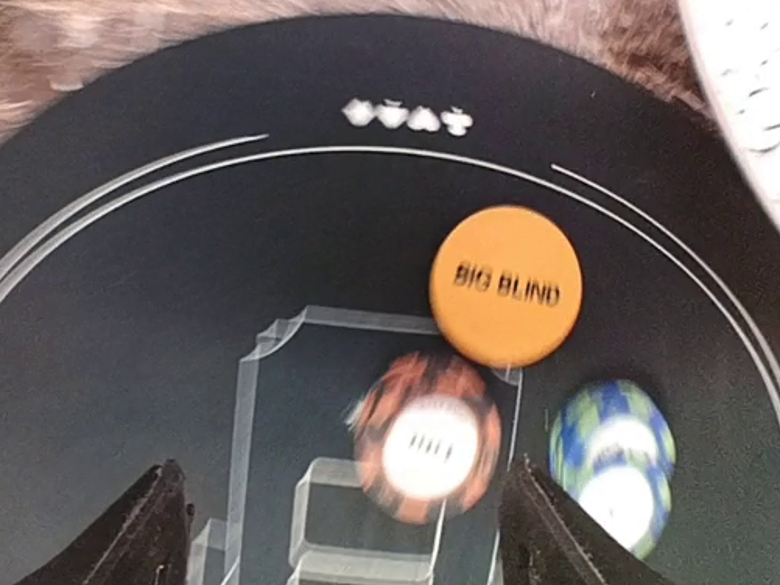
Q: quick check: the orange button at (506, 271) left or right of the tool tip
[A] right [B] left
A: [A]
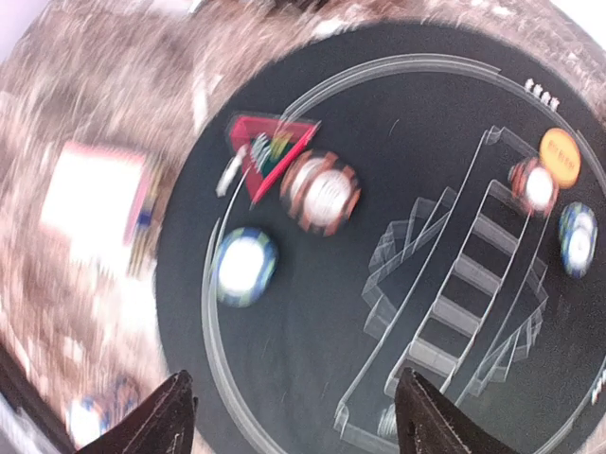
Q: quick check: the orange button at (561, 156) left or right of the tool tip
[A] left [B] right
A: [B]
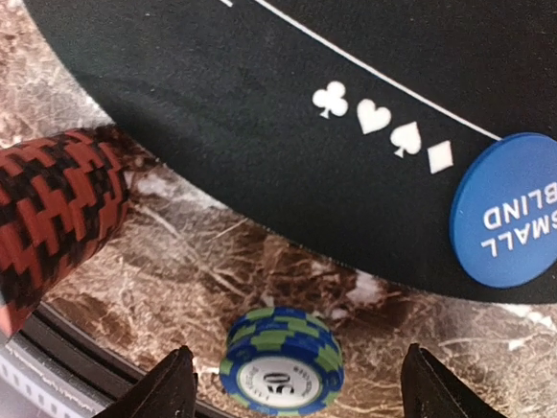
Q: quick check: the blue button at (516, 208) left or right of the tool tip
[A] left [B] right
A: [B]
